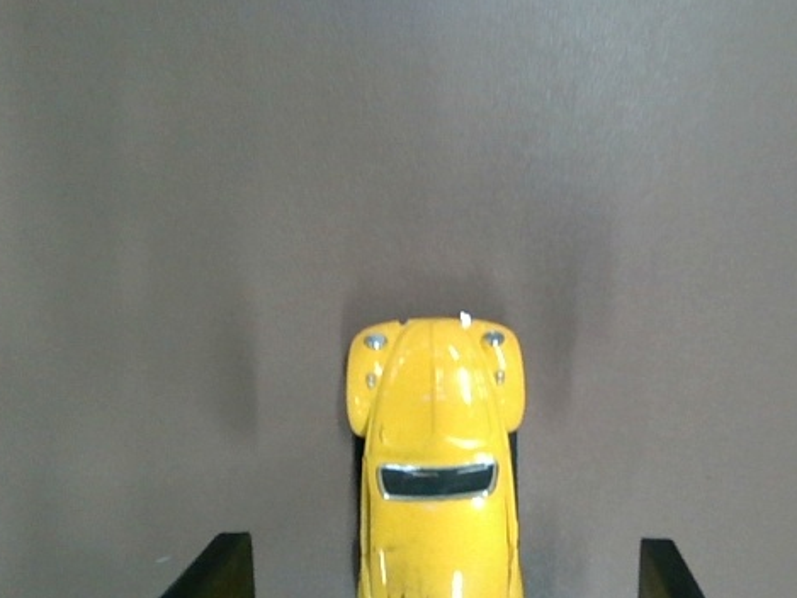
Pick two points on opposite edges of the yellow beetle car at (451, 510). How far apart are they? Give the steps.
True span ≈ 3.8 cm
Edge pixels: (361, 510), (517, 510)
Span in pixels = 517 - 361 = 156 px
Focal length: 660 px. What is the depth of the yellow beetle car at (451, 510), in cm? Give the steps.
Depth = focal length · true span / span in pixels = 660 · 3.8 / 156 = 16.1 cm
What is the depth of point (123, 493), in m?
0.18
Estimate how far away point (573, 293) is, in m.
0.19
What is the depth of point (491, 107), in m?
0.18
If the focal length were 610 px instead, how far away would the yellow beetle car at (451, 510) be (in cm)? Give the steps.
Depth = focal length · true span / span in pixels = 610 · 3.8 / 156 = 14.9 cm
